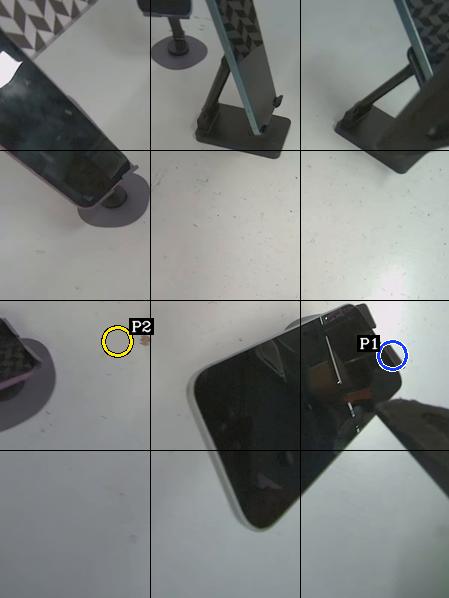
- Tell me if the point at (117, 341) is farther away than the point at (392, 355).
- Yes.
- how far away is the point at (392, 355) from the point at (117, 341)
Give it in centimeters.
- Approx. 24.9 cm.
